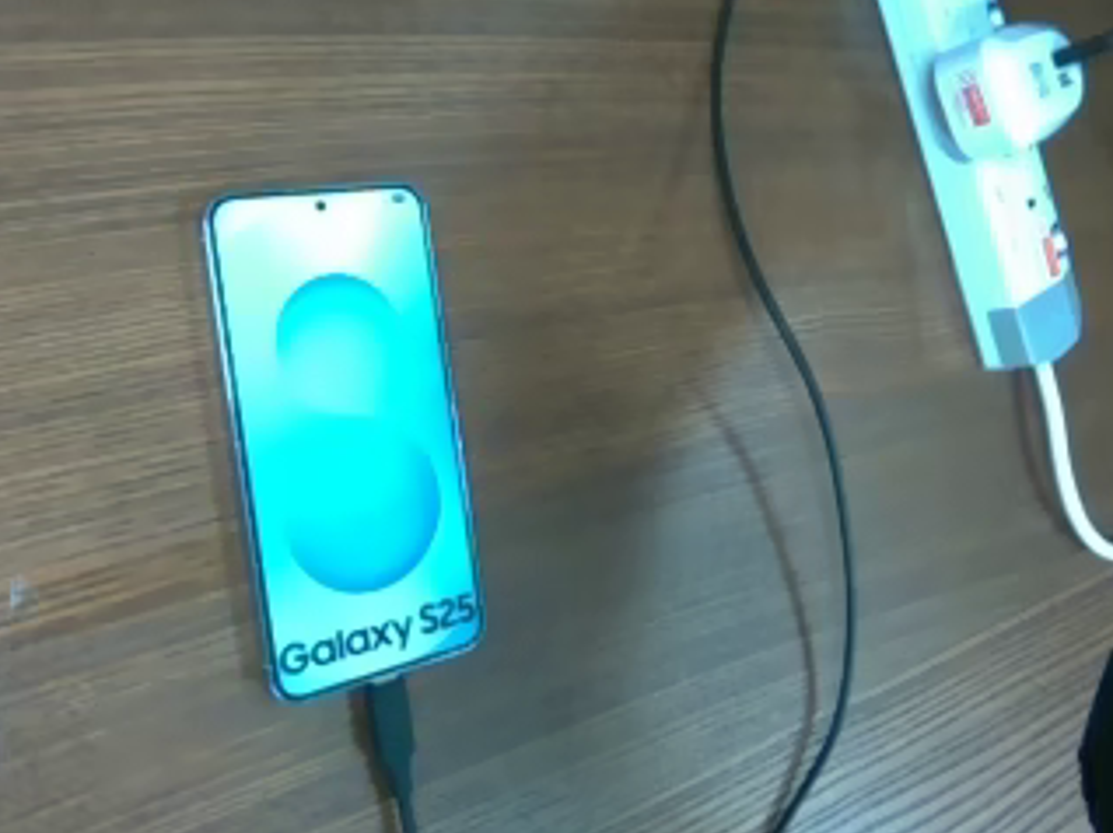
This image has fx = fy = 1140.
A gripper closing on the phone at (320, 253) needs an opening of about 6.8 cm.
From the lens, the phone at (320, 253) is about 33.5 cm away.
